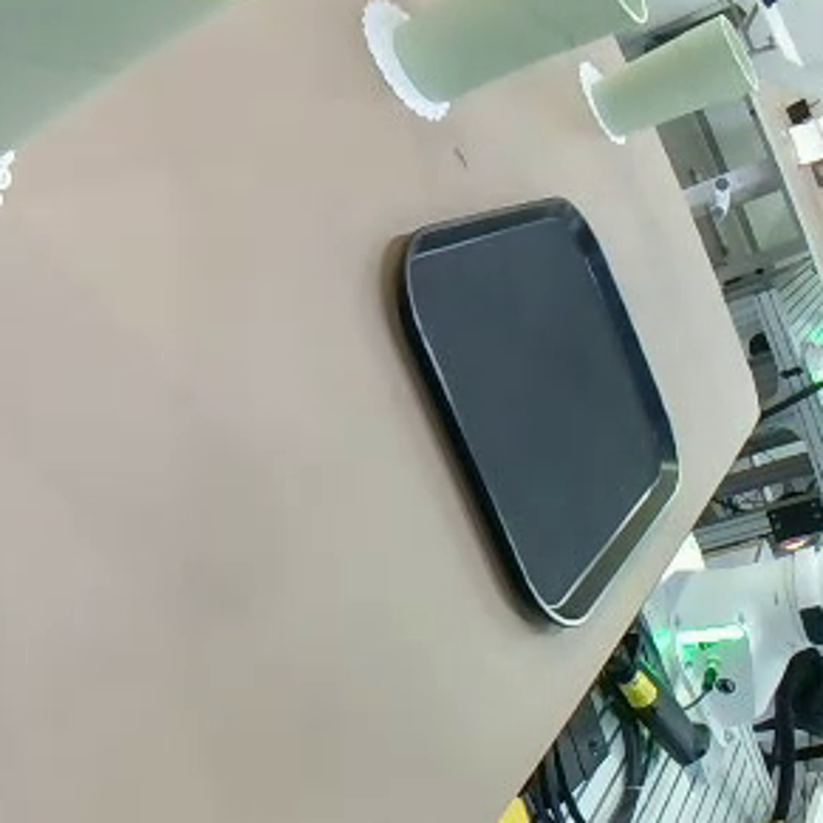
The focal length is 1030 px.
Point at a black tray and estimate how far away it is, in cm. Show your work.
Position in the image: (521, 337)
Endpoints: (472, 218), (620, 564)
Size in pixels = √((620 - 472)² + (564 - 218)²) = 376 px
Physical size ≈ 26.1 cm
Depth = focal length · physical size / size in pixels = 1030 · 26.1 / 376 = 71.5 cm
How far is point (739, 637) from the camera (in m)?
1.129
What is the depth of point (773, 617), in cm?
112.2
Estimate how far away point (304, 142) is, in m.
0.527
